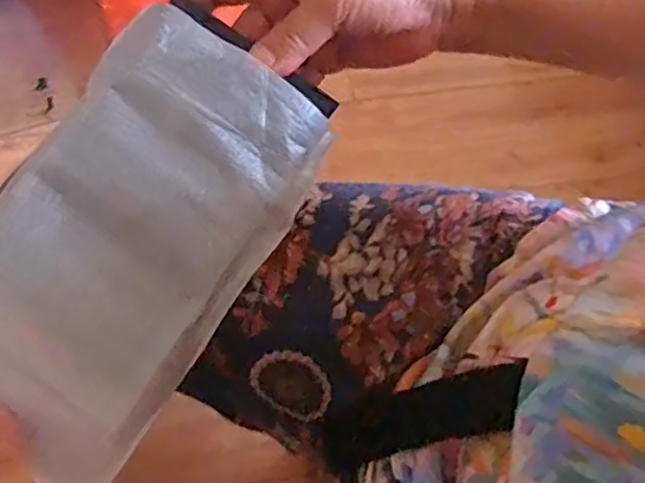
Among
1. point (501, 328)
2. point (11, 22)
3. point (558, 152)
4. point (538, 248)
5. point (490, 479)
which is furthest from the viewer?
point (558, 152)

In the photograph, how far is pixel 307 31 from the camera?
0.325 metres

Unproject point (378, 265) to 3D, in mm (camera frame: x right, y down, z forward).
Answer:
(29, 13, 384)

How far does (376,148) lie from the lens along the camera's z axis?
967 millimetres

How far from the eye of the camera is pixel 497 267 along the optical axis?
0.410 metres

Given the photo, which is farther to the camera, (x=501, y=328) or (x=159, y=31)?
(x=501, y=328)

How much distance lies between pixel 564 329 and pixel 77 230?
0.730 ft

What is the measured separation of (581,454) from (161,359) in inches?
7.48

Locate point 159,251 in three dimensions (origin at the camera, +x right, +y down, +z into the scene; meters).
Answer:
(-0.083, 0.005, 0.328)

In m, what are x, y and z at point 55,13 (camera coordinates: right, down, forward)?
(-0.380, -0.324, 0.890)

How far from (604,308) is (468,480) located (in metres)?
0.105

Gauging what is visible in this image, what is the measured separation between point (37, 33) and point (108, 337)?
0.725 meters

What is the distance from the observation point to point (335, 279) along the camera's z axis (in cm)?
37.7

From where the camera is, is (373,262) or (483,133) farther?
(483,133)

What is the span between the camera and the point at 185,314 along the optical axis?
0.335 m

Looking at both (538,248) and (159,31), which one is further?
(538,248)

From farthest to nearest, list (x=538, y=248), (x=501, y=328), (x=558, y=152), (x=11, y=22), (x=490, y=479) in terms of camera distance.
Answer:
(x=558, y=152), (x=11, y=22), (x=538, y=248), (x=501, y=328), (x=490, y=479)

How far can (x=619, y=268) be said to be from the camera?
11.45 inches

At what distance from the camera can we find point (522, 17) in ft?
1.162

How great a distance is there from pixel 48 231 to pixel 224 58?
0.403 ft

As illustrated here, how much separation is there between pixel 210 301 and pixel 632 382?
0.616 ft

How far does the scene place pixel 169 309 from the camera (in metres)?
0.332

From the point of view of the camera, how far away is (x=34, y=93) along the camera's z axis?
84.8 centimetres
